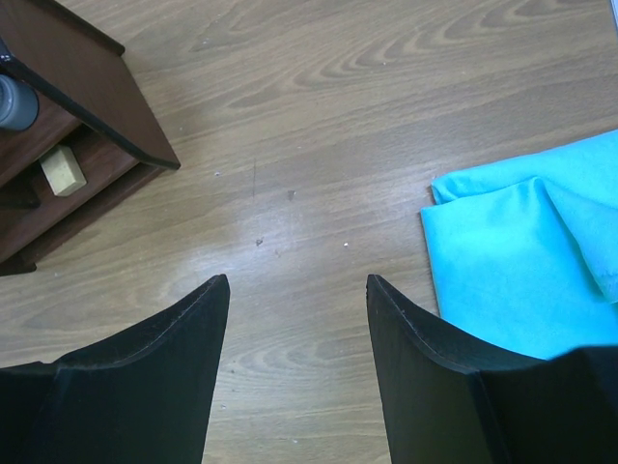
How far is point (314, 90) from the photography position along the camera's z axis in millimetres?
300

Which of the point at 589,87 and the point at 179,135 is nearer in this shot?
the point at 589,87

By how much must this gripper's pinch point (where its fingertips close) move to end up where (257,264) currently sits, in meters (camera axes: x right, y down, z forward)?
(-0.038, 0.005, 0.159)

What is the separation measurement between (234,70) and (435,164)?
0.599 feet

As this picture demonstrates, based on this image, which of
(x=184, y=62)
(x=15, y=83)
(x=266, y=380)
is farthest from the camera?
(x=184, y=62)

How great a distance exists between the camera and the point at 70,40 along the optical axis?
27.2 cm

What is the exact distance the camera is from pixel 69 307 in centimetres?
34.8

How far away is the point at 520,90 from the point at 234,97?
0.219 meters

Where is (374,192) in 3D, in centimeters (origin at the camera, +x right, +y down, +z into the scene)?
(4.8, -3.1, 28.9)

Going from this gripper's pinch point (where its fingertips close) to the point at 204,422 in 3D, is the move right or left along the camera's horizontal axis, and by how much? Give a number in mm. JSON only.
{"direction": "left", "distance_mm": 26}

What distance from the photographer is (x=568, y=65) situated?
261 millimetres

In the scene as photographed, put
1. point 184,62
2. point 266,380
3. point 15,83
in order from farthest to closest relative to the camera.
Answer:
1. point 184,62
2. point 266,380
3. point 15,83

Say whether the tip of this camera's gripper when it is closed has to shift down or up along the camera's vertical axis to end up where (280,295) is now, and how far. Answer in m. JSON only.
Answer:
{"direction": "down", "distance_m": 0.029}

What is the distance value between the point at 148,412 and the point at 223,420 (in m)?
0.269

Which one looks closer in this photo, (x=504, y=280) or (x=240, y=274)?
(x=504, y=280)

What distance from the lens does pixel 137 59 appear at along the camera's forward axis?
33.7 centimetres

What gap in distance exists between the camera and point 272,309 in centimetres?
30.5

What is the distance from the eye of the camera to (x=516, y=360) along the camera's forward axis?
6.6 cm

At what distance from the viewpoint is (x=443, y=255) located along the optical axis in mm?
256

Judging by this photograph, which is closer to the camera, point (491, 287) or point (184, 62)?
point (491, 287)

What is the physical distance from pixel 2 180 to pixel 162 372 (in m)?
0.265

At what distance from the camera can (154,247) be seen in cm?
32.9

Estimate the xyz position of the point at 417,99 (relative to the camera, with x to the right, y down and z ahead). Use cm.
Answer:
(7.9, -10.1, 28.3)

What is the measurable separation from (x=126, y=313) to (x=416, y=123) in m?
0.292

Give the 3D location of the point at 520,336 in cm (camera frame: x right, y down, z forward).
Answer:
(13.6, 6.7, 24.3)

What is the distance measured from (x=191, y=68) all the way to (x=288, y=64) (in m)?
0.087

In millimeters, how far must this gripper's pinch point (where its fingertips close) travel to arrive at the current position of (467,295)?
152
